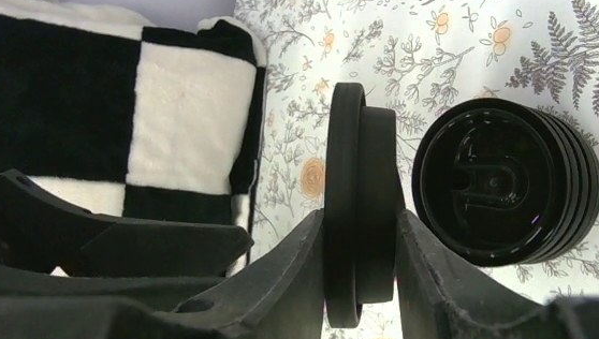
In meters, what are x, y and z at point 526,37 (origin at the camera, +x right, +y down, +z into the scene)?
(0.152, -0.089, 0.292)

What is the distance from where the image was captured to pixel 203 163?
48.8 centimetres

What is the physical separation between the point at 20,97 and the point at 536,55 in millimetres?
418

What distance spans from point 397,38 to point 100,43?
27.9 cm

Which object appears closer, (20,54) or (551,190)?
(551,190)

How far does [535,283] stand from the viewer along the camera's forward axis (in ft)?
0.875

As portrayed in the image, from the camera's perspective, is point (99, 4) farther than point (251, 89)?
Yes

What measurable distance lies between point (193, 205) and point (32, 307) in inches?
17.86

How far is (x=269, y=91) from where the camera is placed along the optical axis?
0.540 m

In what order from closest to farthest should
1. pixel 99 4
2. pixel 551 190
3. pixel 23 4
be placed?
pixel 551 190 → pixel 23 4 → pixel 99 4

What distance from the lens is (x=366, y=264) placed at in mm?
133

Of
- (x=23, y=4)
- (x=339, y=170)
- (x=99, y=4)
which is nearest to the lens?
(x=339, y=170)

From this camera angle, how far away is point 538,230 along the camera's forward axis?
0.213 metres

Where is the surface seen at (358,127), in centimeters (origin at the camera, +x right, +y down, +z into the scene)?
(1.7, -1.2, 13.5)

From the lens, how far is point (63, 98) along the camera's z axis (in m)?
0.436

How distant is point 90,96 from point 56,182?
0.267 ft

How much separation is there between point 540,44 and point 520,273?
0.486 feet

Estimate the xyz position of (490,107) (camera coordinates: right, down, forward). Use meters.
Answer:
(0.100, -0.032, 0.231)

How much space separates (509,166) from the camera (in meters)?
0.233

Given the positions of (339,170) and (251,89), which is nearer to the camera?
(339,170)

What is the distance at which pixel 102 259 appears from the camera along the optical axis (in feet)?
0.785

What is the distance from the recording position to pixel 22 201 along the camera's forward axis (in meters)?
0.230

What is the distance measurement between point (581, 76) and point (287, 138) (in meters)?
0.302
